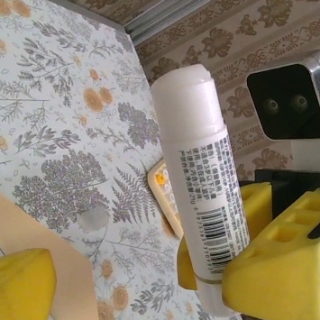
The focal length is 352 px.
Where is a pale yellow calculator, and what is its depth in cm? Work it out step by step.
Location: (162, 188)
Edges: (154, 165), (171, 229)
Apparent span = √((171 − 154)² + (229 − 165)²) = 66 px
Real span ≈ 11.3 cm
Distance from the camera = focal length × real span ÷ apparent span = 352 × 11.3 ÷ 66 = 60.3 cm
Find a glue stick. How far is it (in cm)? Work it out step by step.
Location: (198, 196)
Edges: (174, 199), (238, 183)
Apparent span = √((238 − 174)² + (199 − 183)²) = 66 px
Real span ≈ 2.4 cm
Distance from the camera = focal length × real span ÷ apparent span = 352 × 2.4 ÷ 66 = 12.8 cm
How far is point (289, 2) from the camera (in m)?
0.699
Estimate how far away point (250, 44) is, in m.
0.732
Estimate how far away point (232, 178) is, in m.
0.129
